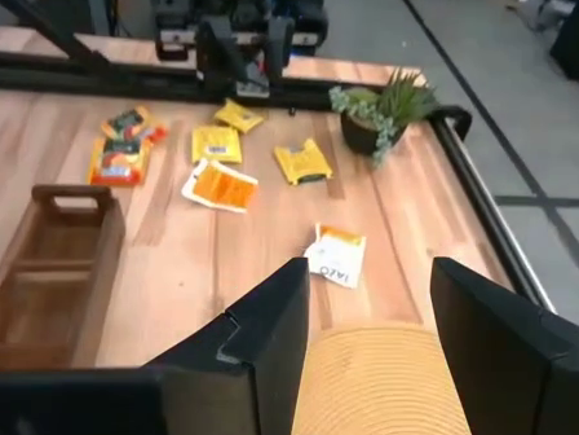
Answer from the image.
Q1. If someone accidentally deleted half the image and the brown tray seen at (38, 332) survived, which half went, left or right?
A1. right

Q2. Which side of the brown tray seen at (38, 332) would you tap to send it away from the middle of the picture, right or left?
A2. right

